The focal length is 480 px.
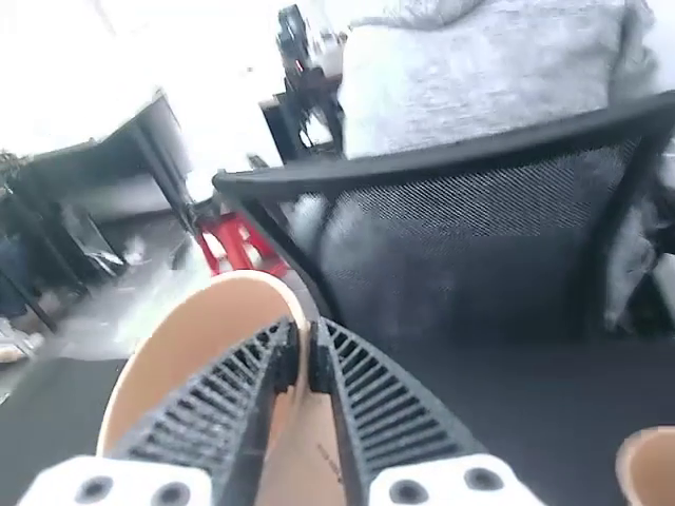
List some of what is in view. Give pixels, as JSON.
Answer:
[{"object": "mesh chair", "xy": [475, 242]}]

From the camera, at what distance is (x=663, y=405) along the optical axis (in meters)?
0.369

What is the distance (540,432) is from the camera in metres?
0.389

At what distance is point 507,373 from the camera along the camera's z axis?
1.436 ft

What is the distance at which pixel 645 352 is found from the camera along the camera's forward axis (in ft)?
1.333

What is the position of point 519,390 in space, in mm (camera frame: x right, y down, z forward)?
(165, 127, 422)

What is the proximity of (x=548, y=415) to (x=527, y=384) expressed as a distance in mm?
33

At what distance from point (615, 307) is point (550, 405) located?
0.641 feet

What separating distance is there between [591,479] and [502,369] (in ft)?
0.371

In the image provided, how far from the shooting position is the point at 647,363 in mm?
399

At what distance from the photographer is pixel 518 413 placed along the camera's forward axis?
0.407 meters

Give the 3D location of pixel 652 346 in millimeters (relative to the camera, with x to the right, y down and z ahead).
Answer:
(273, 85, 408)

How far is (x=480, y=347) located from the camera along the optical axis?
0.469 metres

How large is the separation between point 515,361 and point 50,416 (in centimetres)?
56.7

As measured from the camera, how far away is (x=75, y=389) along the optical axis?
25.10 inches
